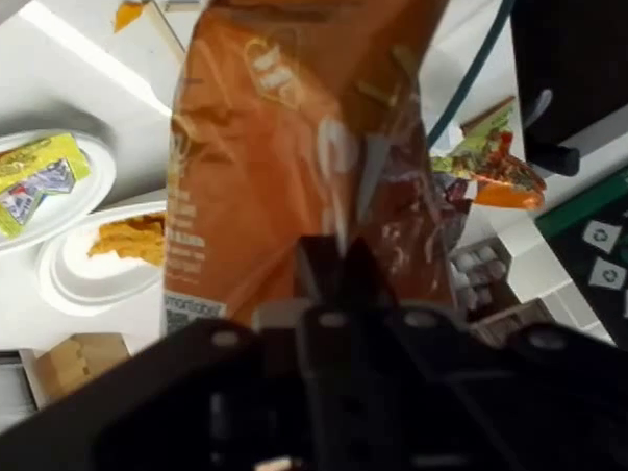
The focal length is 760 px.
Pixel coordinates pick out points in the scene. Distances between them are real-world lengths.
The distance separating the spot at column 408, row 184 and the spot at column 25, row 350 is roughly 70.6 cm.
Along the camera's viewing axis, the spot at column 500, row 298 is 132.6 cm out.
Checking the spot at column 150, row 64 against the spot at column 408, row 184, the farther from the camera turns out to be the spot at column 150, row 64.
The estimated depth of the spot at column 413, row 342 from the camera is 12.5 cm.
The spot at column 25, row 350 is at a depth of 78.3 cm.
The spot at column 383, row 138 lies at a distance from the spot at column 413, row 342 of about 4.9 cm.
